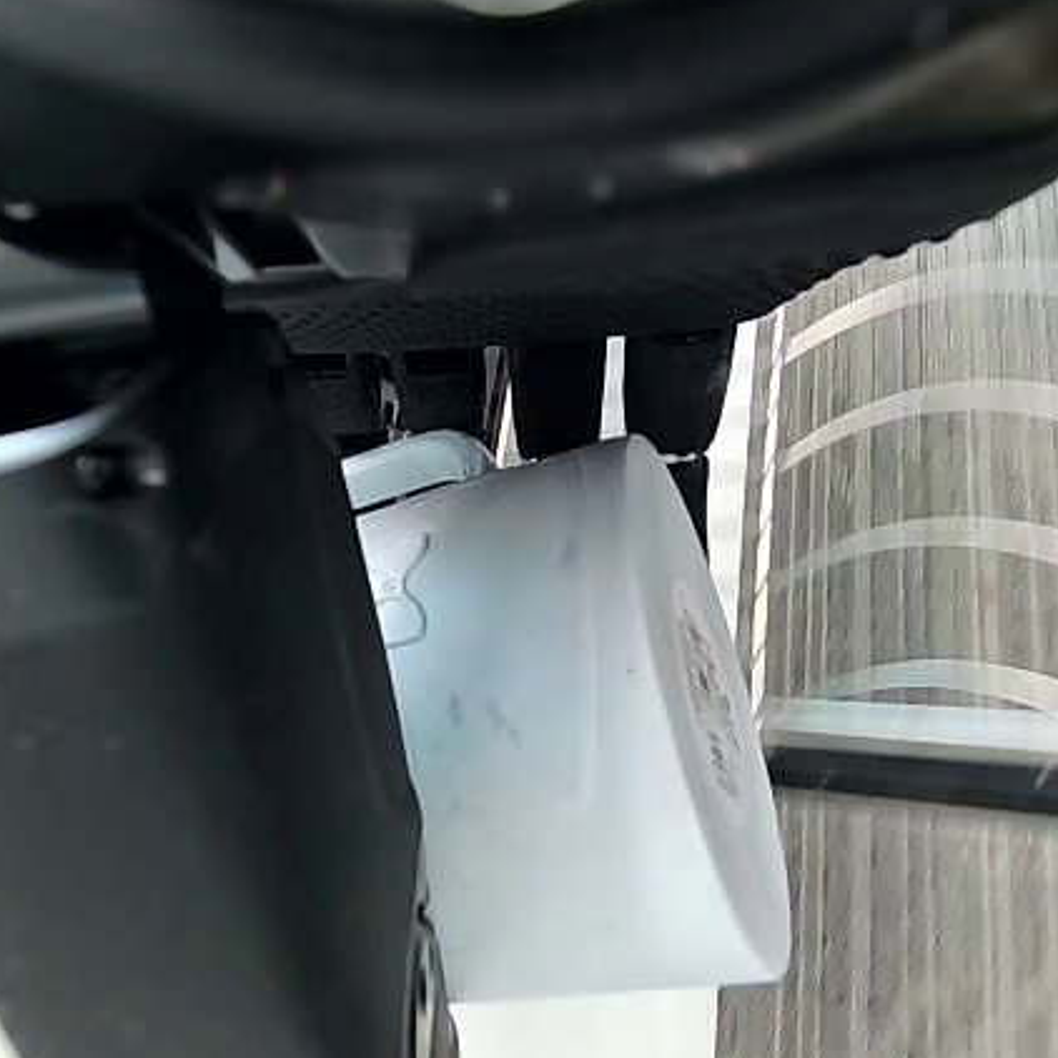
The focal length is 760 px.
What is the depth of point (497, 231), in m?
0.052
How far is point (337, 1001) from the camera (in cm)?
6.1
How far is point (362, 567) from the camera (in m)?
0.071
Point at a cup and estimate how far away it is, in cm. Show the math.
Location: (567, 700)
Opposite edges: (525, 461), (627, 990)
Size in the image = sqrt((627 - 525)^2 + (990 - 461)^2) = 539 px
Actual size ≈ 7.2 cm
Depth = focal length * actual size / size in the image = 760 * 7.2 / 539 = 10.2 cm
